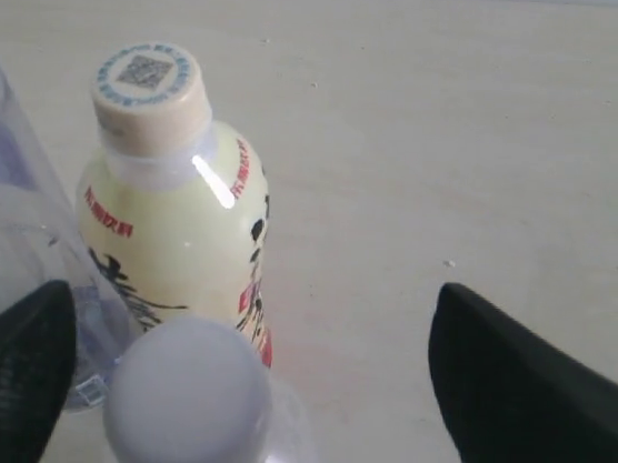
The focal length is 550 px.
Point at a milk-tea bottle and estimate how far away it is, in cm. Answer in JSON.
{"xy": [179, 231], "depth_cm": 15.9}
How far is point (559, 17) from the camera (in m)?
0.510
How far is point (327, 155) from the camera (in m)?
0.407
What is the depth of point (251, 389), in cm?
10.6
